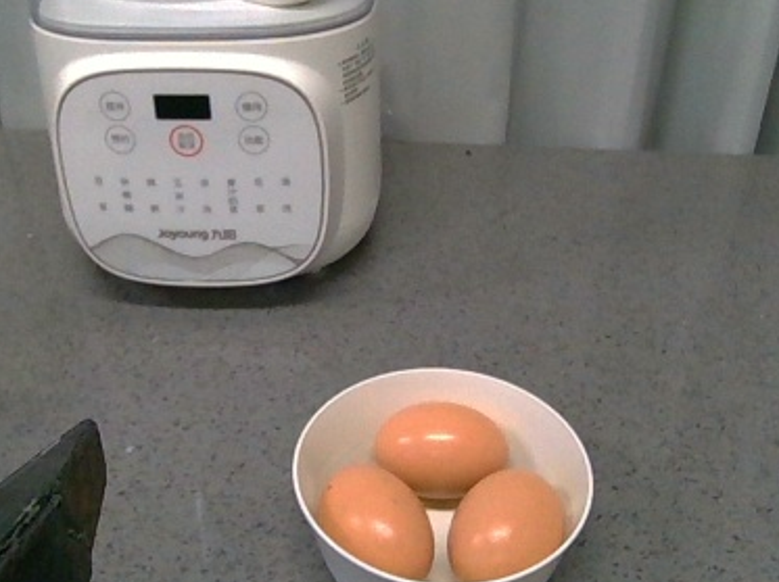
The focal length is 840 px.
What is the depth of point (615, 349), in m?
0.48
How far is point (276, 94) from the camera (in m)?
0.43
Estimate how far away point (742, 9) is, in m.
0.68
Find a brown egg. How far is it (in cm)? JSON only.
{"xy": [370, 512], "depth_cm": 31.9}
